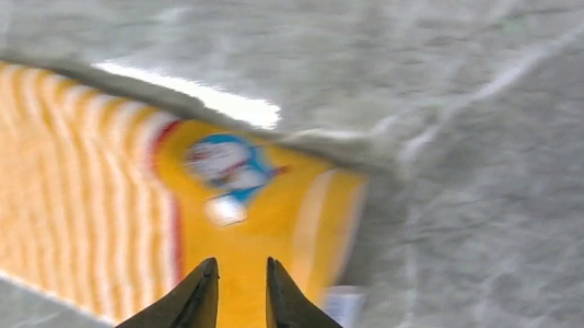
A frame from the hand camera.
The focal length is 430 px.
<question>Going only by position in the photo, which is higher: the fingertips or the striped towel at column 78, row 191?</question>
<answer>the striped towel at column 78, row 191</answer>
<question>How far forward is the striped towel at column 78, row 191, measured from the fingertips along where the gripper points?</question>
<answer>around 9.3 centimeters</answer>
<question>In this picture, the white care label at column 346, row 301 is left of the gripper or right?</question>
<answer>right</answer>
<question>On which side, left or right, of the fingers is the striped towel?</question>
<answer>left</answer>
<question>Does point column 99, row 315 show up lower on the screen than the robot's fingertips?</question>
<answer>yes</answer>
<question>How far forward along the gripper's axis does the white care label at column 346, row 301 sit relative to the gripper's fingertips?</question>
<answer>around 3.2 centimeters</answer>
